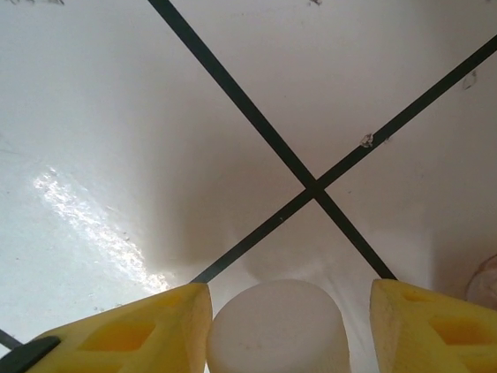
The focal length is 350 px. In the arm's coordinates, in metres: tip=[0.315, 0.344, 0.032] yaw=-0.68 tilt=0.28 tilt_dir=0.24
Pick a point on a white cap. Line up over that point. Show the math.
White cap: pixel (279, 331)
Going straight down, the gripper lands at: (289, 299)
Error right in the picture ≈ -0.005 m
Error up in the picture ≈ 0.005 m, after correcting for the viewing angle (in raw pixels, the point is below the landing spot)
Picture right, in the arm's axes = (cos(yaw), sin(yaw)) = (cos(-0.68), sin(-0.68)) = (0.778, -0.629)
Picture up, in the arm's axes = (-sin(yaw), cos(yaw)) = (0.629, 0.778)
Move = error right × picture right + error up × picture up = -0.005 × (0.778, -0.629) + 0.005 × (0.629, 0.778) = (-0.001, 0.007) m
Target = tip + move = (0.315, 0.344) + (-0.001, 0.007) = (0.314, 0.351) m
Length of the move = √((-0.001)² + 0.007²) = 0.007 m
Already lined up (within 0.02 m)? 0.007 < 0.02, so yes
